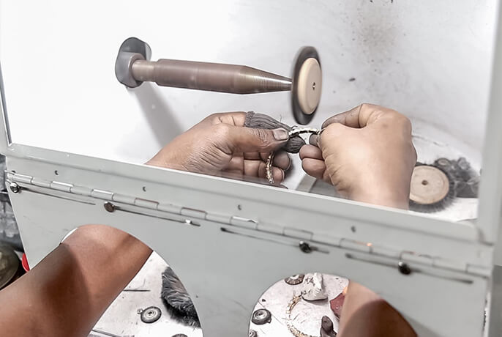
depth from camera for the point at (298,265)
Measure in mm. Answer in JSON.
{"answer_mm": 815}

How far is the brown object on table near (428,185) from where the picture was taken? Measure in mm. Answer in JSON.
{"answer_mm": 791}

What's the z-distance of the threaded metal shaft from the camera? Measure in mm. Answer in JSON.
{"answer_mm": 903}

Tell me the distance from the viewpoint to the metal hinge. Measure in mm. Answer in JSON.
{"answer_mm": 817}

